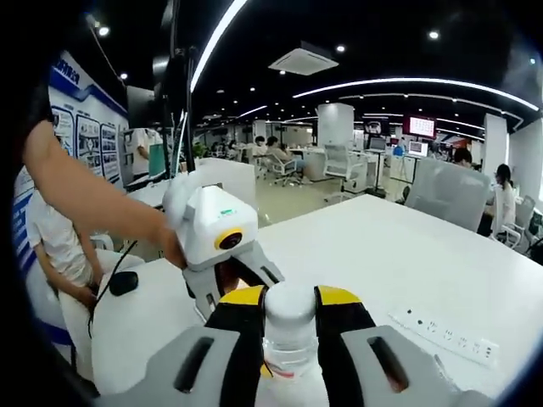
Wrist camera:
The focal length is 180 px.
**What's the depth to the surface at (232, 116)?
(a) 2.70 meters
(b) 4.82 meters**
(b) 4.82 meters

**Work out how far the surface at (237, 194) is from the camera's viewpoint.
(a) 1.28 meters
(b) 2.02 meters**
(b) 2.02 meters

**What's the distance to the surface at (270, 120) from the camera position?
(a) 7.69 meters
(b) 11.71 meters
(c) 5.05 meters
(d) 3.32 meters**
(c) 5.05 meters

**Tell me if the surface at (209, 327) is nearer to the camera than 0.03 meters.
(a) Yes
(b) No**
(b) No

